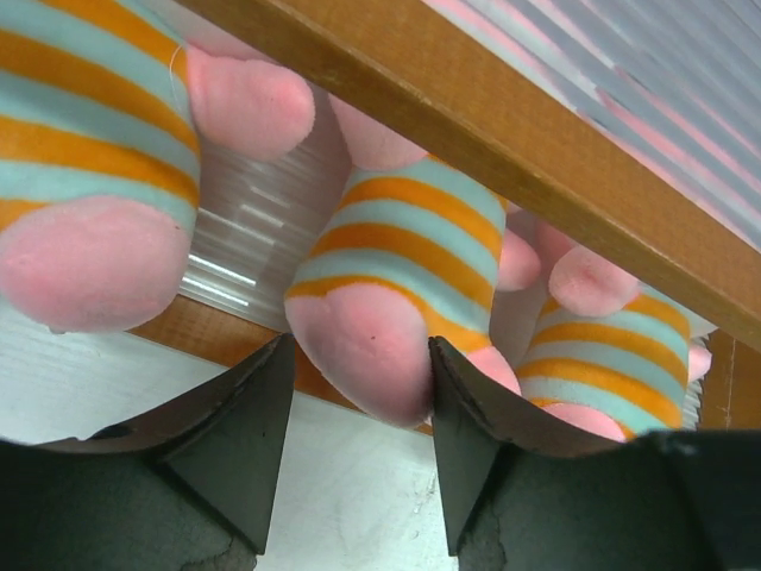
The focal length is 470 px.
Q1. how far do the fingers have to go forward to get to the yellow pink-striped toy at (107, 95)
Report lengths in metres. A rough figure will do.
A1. 0.03 m

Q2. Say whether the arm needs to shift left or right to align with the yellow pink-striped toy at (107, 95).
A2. Left

